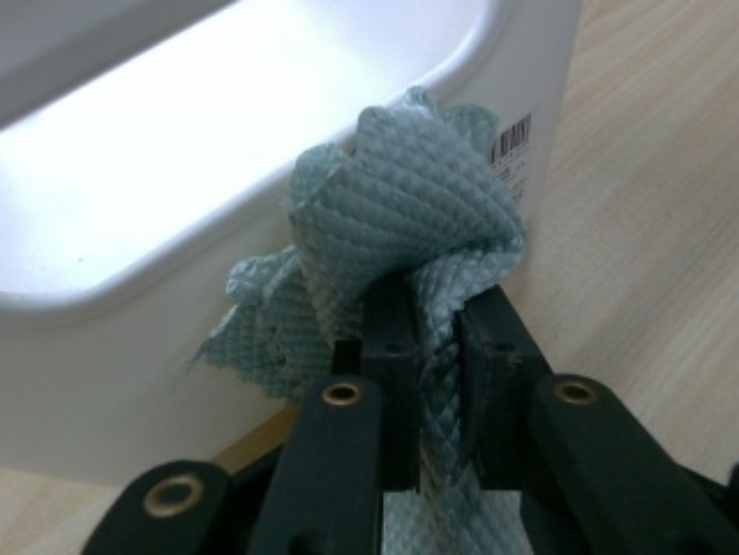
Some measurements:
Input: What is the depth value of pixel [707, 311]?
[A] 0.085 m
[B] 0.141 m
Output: B
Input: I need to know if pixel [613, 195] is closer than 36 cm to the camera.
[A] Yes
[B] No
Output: A
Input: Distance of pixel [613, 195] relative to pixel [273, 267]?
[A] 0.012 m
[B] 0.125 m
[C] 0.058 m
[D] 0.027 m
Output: B
